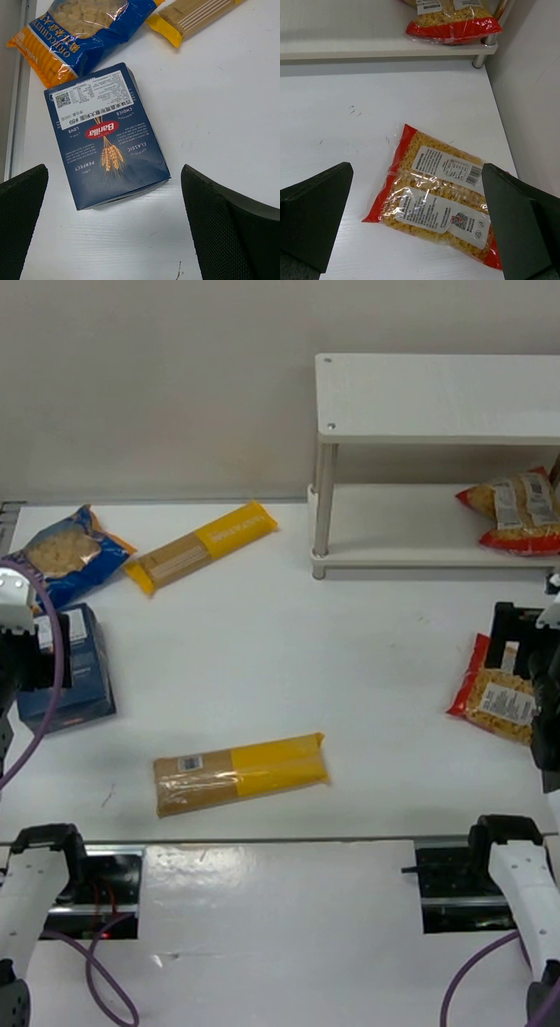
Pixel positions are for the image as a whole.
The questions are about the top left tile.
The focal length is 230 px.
[request] At what distance from the camera does the point at (182, 107) appear in millimeters?
[reply] 414 mm.
[request] Say the depth of the point at (14, 72). (Unit: millimeters)
[reply] 475 mm.
[request] Find the real distance, not the image one, between the blue-orange bag at (81, 34) and the dark blue box at (107, 137). (Unit: millimeters)
[reply] 206 mm.
[request] Depth of the dark blue box at (107, 137) from the viewer in millimeters?
[reply] 327 mm.
[request] Depth check: is the blue-orange bag at (81, 34) in front of the point at (195, 217) from the camera's point of view?
[reply] No.
[request] Length of the straight line joining the point at (216, 271) and the point at (129, 227) in millimeters?
[reply] 292 mm.
[request] Depth check: which is nearer the camera, the point at (23, 100) or the point at (216, 271)?
[reply] The point at (216, 271).
[request] Which one is more in the foreground, the point at (129, 227) or the point at (22, 187)?
[reply] The point at (22, 187).
